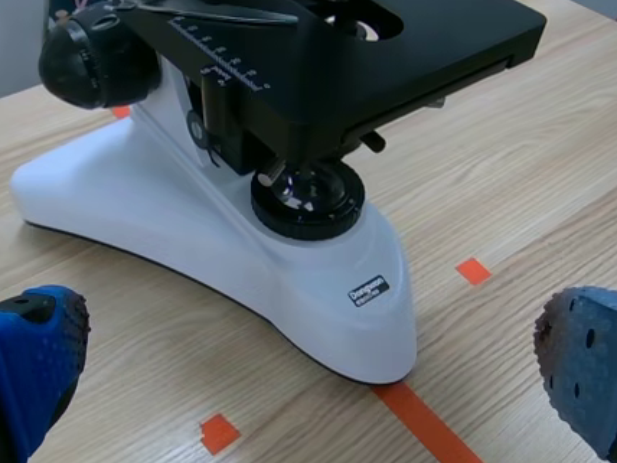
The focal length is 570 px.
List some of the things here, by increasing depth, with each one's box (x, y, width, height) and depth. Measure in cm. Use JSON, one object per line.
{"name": "orange tape strip", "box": [202, 414, 39, 42], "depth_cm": 32.4}
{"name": "orange tape square", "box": [456, 258, 36, 28], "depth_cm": 40.5}

